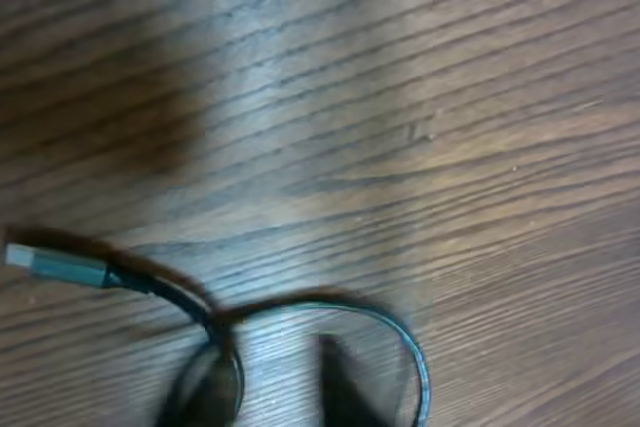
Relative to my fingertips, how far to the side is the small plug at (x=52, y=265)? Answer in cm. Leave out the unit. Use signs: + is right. -7.1
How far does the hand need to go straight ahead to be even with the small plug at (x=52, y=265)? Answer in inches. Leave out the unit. 1.2
